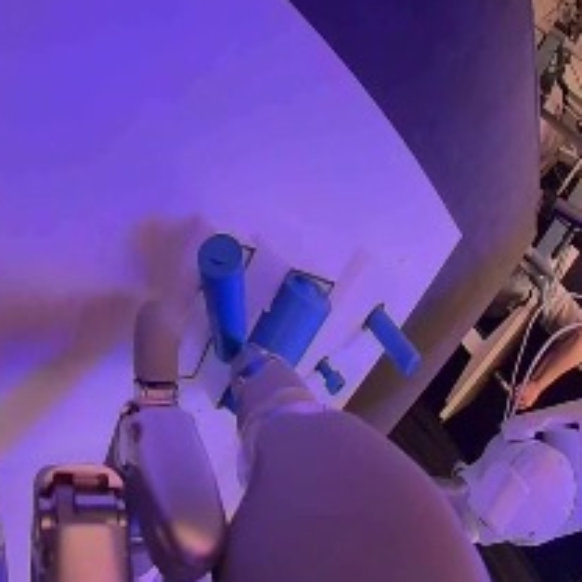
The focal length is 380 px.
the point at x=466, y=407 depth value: 217.5 cm
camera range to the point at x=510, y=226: 47.9 cm
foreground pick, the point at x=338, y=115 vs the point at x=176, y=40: The point at x=176, y=40
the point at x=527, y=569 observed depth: 186.6 cm
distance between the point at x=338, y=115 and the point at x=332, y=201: 3.7 cm
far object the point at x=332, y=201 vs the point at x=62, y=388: The point at x=332, y=201
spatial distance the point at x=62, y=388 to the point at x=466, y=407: 242.2 cm
